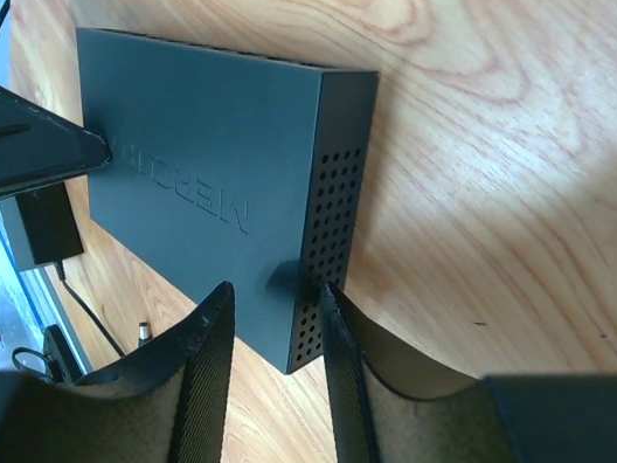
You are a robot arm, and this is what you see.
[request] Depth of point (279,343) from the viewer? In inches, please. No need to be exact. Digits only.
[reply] 6
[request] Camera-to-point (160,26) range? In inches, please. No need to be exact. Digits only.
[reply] 8
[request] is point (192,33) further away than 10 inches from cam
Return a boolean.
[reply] false
